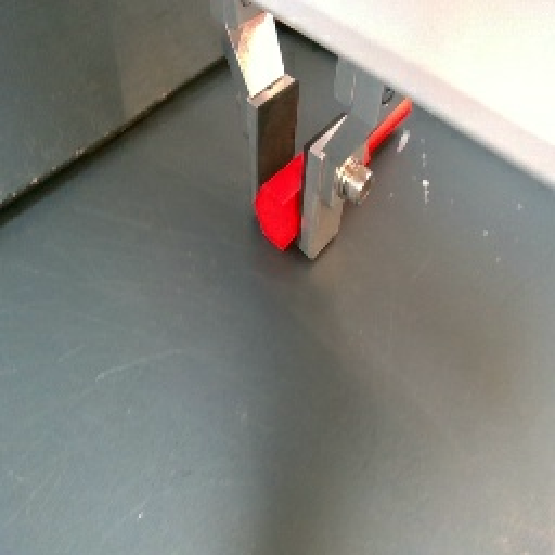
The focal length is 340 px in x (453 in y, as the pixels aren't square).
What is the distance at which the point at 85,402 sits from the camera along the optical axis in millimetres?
113

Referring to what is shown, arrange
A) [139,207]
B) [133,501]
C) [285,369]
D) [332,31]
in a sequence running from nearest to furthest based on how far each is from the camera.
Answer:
[332,31] < [133,501] < [285,369] < [139,207]

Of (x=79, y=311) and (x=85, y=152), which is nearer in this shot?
(x=79, y=311)

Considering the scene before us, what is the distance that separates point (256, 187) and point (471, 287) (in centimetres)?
9.5

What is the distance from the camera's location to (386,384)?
0.12 m

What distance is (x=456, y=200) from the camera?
0.16 meters

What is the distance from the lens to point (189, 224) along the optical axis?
15.4 cm

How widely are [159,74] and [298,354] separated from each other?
0.15 m

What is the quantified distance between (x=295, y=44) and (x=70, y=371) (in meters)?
0.21

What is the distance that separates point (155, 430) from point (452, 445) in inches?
3.75

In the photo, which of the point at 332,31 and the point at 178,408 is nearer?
the point at 332,31

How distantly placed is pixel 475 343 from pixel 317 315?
2.33 inches

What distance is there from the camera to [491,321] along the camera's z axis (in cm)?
13.0

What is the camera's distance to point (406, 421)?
0.11m

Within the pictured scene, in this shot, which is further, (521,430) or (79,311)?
(79,311)

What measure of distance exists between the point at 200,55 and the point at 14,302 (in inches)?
5.73

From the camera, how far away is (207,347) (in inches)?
4.88

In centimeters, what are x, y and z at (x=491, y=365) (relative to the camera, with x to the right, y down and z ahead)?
(7.9, 2.3, 12.1)

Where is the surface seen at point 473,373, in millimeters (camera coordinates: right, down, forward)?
(72, 25, 119)

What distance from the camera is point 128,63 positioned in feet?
0.60

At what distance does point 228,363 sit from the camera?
121 millimetres

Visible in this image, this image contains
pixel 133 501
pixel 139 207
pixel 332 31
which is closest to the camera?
pixel 332 31

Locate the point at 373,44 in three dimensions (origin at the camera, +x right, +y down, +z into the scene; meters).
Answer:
(0.021, -0.037, 0.070)
